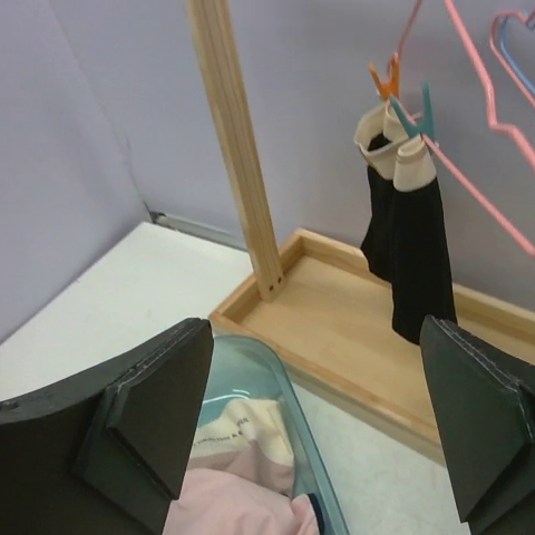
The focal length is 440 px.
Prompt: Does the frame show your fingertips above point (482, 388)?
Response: Yes.

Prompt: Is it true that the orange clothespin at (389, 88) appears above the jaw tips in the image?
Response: Yes.

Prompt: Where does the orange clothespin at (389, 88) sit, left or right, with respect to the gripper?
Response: Right.

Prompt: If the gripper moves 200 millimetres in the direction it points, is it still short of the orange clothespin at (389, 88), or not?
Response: Yes.

